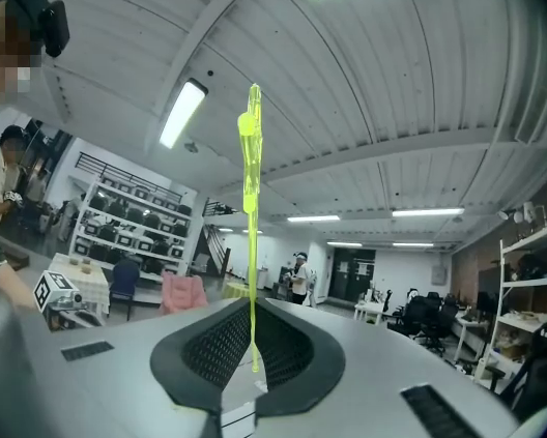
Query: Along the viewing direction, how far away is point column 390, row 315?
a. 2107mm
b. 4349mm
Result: b.
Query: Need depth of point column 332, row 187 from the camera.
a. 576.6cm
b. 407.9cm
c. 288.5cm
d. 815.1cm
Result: c.
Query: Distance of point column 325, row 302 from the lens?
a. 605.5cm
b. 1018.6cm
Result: a.
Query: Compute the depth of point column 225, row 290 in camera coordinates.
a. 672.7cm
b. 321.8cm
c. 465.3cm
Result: b.
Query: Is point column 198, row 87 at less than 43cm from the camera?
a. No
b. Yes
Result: a.
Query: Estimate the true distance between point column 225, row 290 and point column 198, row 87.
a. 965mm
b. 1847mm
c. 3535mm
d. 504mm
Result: c.
